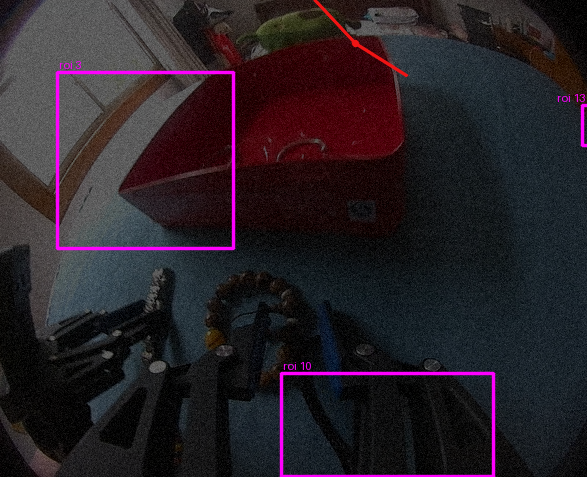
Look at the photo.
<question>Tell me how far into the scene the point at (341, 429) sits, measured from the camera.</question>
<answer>It's about 0.096 m away.</answer>
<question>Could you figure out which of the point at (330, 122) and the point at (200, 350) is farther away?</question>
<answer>the point at (330, 122)</answer>
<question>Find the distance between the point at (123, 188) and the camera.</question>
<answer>Estimated at 0.179 m.</answer>
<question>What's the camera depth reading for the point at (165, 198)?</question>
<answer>About 0.154 m from the camera.</answer>
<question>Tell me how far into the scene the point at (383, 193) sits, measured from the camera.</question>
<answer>It's roughly 0.098 m from the lens.</answer>
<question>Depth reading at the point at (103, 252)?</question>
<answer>The camera is 0.268 m from the point at (103, 252).</answer>
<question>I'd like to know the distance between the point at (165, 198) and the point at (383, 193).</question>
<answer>It comes to 0.154 m.</answer>
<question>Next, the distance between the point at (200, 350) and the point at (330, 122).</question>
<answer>About 0.237 m, straight-line.</answer>
